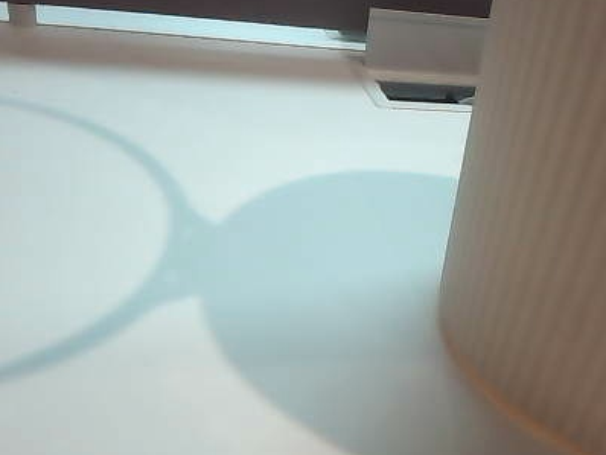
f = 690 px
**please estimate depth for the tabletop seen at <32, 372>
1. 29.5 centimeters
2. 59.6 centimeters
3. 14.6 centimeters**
1.

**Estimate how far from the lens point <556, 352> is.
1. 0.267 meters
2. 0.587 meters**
1.

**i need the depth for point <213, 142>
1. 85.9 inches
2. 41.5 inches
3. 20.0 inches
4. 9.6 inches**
3.

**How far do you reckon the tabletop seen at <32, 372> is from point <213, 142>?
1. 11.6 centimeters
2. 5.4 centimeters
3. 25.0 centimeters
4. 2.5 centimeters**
3.

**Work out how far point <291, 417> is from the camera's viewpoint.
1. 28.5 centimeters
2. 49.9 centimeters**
1.

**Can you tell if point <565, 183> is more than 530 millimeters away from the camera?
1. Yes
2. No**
2.

